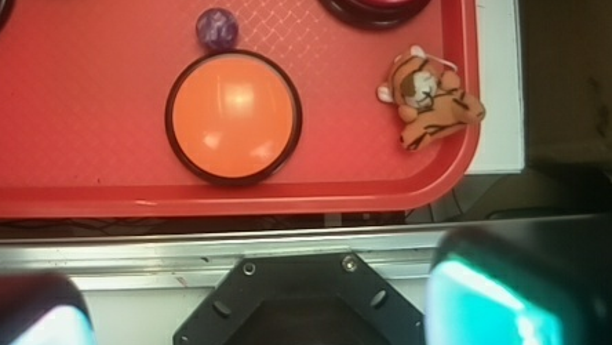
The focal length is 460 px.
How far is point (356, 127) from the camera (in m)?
0.30
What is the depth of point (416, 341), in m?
0.26
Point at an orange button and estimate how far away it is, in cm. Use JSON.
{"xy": [233, 115], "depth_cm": 26.2}
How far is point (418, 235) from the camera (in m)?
0.28
